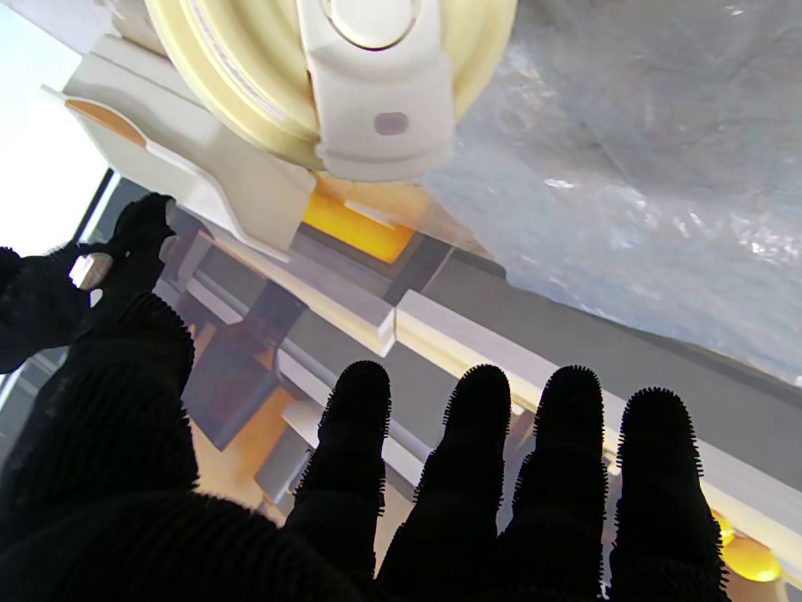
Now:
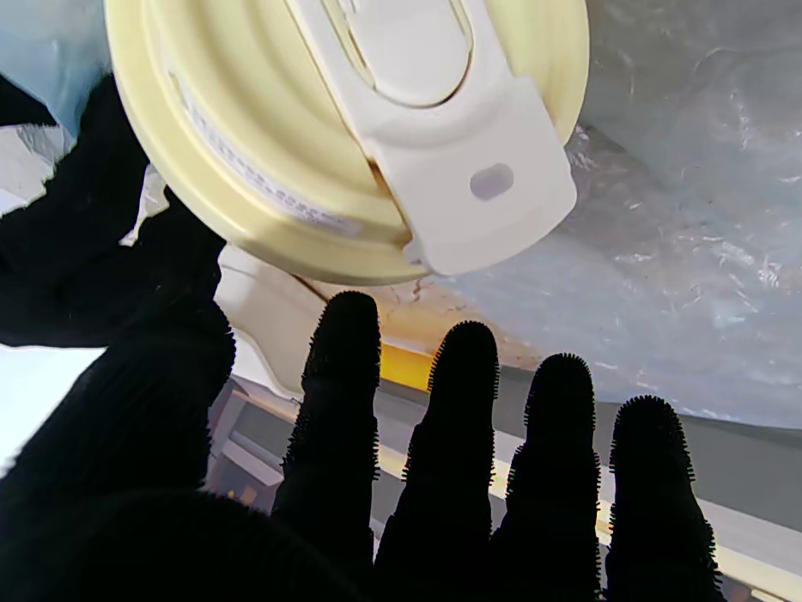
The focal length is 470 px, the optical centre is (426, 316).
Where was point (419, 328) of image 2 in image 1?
[383, 198]
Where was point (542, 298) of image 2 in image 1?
[487, 198]
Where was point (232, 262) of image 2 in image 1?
[204, 101]
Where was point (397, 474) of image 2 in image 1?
[343, 330]
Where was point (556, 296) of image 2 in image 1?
[499, 199]
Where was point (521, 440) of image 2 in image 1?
[455, 318]
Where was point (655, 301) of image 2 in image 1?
[574, 221]
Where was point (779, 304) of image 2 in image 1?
[660, 243]
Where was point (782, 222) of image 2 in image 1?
[660, 180]
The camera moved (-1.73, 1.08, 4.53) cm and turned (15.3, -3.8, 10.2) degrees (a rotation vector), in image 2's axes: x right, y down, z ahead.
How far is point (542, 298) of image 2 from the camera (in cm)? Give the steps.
Same point in image 1: (487, 198)
Lens distortion: small
Without the rotation = (487, 198) rotated by (-15.3, 3.8, -10.2) degrees = (506, 313)
Shift in x = 506 - 542 = -36 px
Pixels from centre = 506 - 426 = 80 px
Depth = (focal length * move right - pixels from centre * move ahead) / shift = (470 * (-1.73) - 80 * 4.53) / (-36) = (-813.1 - 362.4) / (-36) = -1175.5 / (-36) = 32.7 cm
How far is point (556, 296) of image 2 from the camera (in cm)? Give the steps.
Same point in image 1: (499, 199)
Lens distortion: small
Without the rotation = (499, 199) rotated by (-15.3, 3.8, -10.2) degrees = (518, 312)
Shift in x = 518 - 556 = -38 px
Pixels from centre = 518 - 426 = 92 px
Depth = (focal length * move right - pixels from centre * move ahead) / shift = (470 * (-1.73) - 92 * 4.53) / (-38) = (-813.1 - 416.76) / (-38) = -1229.86 / (-38) = 32.4 cm
